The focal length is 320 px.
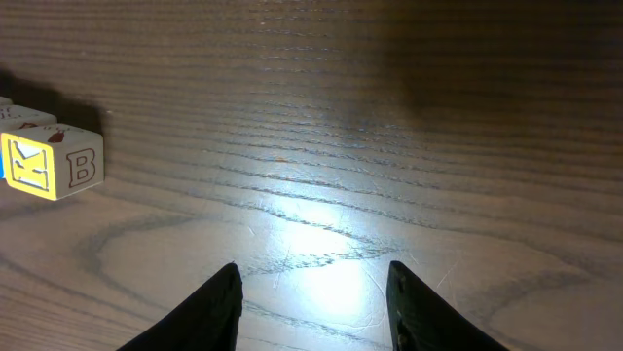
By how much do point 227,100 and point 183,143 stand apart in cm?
3.5

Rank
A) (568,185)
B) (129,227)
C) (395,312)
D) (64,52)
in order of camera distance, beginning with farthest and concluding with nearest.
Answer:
(129,227) > (64,52) > (568,185) > (395,312)

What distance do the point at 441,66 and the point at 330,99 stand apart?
0.159ft

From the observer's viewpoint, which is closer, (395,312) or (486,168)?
(395,312)

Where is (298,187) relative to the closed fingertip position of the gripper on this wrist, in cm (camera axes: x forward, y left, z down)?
(6.5, 0.5, -2.8)

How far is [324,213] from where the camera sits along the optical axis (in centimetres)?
16.1

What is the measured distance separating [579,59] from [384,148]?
81 millimetres

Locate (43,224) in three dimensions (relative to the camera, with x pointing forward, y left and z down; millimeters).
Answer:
(206, 175, 33)

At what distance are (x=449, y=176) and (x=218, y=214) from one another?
0.120 metres

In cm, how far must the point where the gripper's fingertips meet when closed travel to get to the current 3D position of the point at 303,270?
8.1

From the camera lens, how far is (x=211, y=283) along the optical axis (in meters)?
0.080

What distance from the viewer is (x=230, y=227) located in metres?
0.176

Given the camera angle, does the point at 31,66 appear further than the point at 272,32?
Yes

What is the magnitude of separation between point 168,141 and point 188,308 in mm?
121

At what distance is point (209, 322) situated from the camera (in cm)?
7.5

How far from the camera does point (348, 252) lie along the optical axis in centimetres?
16.5

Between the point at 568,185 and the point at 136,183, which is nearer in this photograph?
the point at 568,185

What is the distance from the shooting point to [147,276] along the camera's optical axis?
0.654 ft

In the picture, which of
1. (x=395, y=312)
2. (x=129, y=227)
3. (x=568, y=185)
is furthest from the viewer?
(x=129, y=227)

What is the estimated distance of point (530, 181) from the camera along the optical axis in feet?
0.448

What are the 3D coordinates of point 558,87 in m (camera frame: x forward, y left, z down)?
(0.125, -0.100, -0.035)

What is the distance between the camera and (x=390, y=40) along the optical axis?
0.434 feet

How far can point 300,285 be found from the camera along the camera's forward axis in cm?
17.7

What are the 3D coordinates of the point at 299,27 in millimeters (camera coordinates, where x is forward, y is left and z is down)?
(138, 4, -64)

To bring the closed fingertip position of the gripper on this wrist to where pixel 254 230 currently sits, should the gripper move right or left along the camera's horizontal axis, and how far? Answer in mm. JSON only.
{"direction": "left", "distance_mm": 29}

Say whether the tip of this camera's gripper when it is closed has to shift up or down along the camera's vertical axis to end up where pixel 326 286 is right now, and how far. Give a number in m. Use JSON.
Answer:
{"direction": "down", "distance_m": 0.027}

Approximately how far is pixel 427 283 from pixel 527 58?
11.1cm
